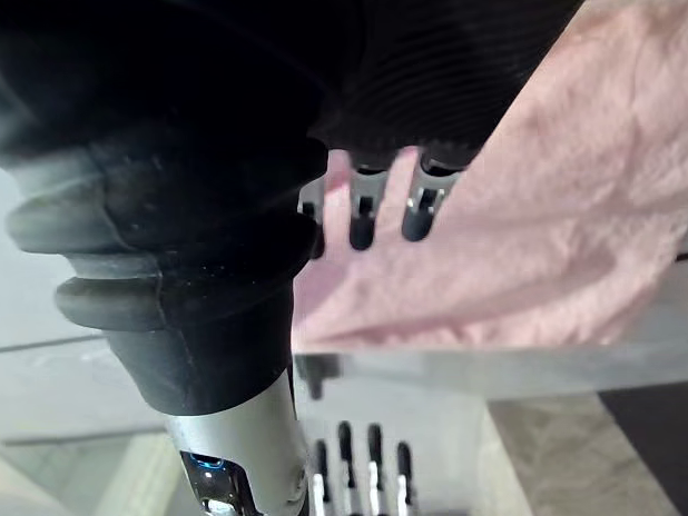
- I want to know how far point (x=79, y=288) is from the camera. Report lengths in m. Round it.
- 0.05m
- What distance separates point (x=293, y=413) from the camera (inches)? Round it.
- 3in
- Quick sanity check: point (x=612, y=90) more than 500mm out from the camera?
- No
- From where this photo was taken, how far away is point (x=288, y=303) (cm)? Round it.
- 7cm
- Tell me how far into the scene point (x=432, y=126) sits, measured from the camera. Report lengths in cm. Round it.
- 9cm
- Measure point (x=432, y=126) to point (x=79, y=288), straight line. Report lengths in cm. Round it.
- 8cm
